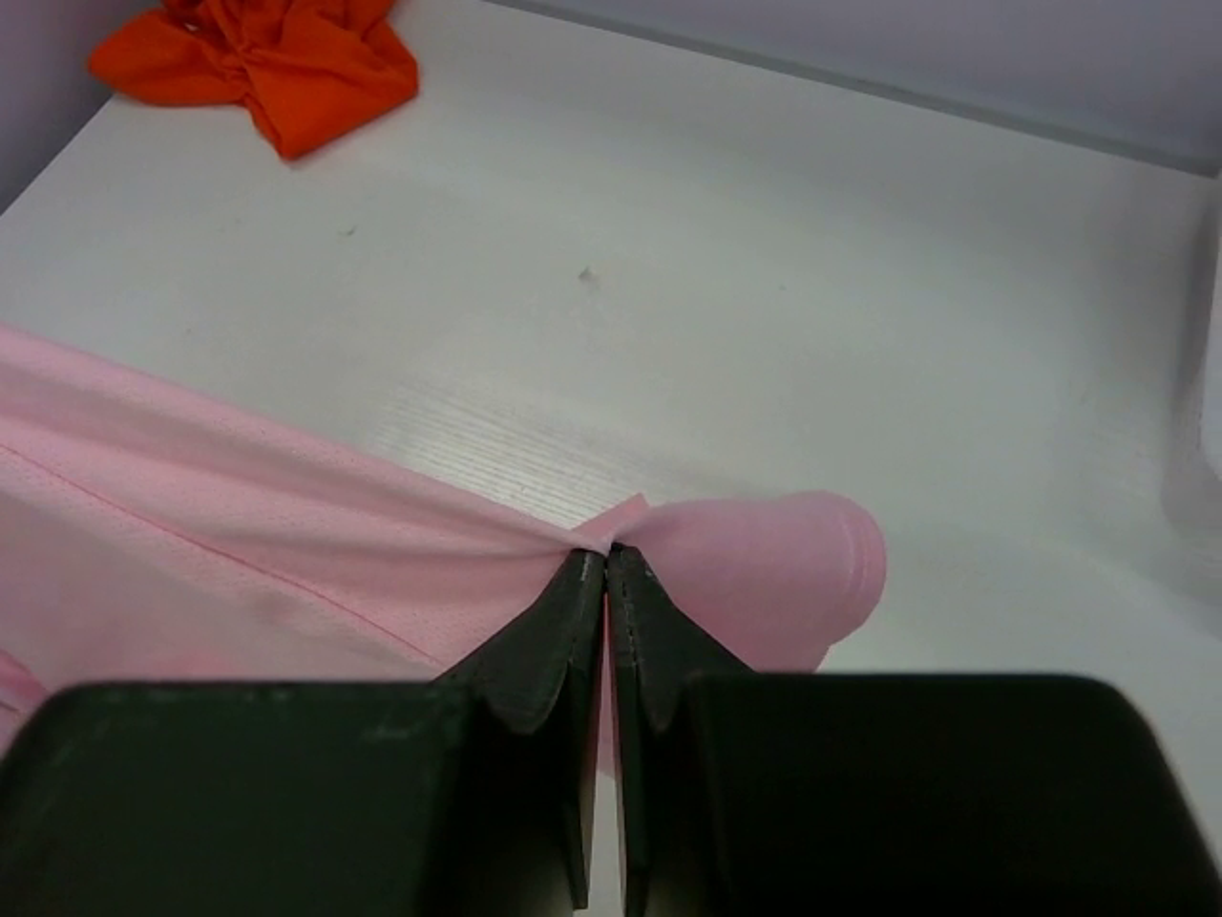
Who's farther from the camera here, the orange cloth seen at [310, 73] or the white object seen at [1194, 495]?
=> The orange cloth.
